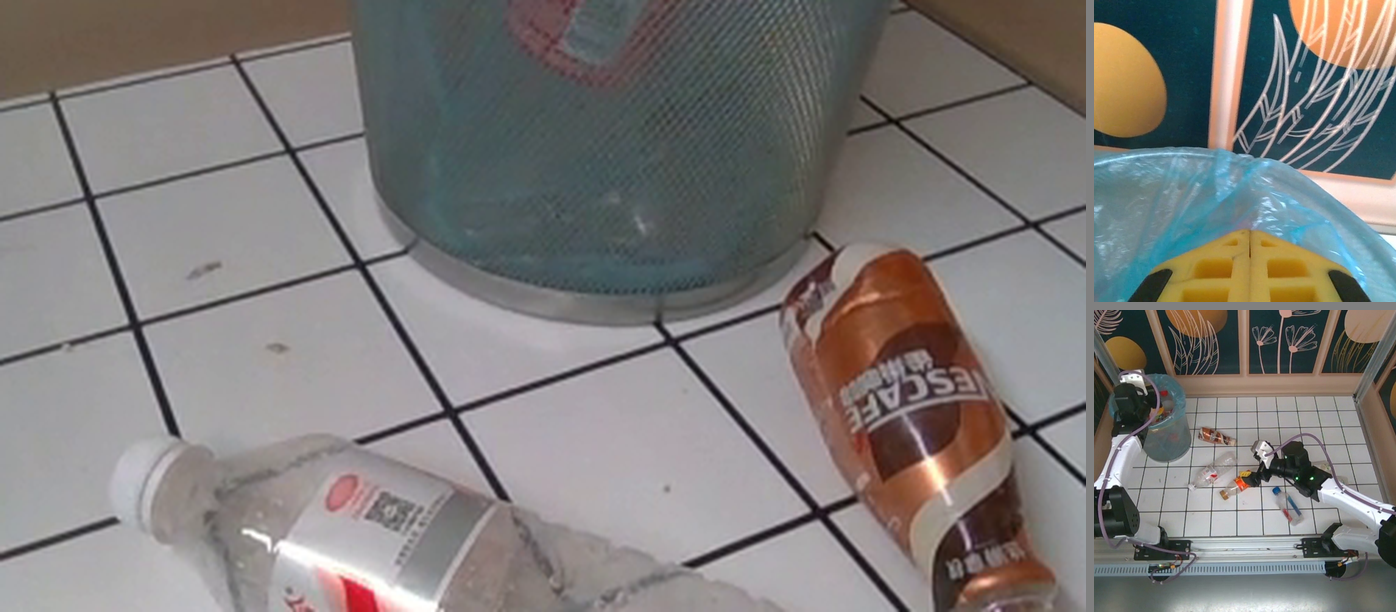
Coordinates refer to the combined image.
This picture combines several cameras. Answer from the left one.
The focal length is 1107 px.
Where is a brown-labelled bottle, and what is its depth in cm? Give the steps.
Location: (919, 420)
Edge pixels: (875, 514), (1013, 445)
Span in pixels = √((1013 - 875)² + (514 - 445)²) = 154 px
Actual span ≈ 4.8 cm
Depth = focal length · actual span / span in pixels = 1107 · 4.8 / 154 = 34.5 cm
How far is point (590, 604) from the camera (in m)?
0.30
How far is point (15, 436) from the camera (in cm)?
41.5
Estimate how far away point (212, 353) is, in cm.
44.9
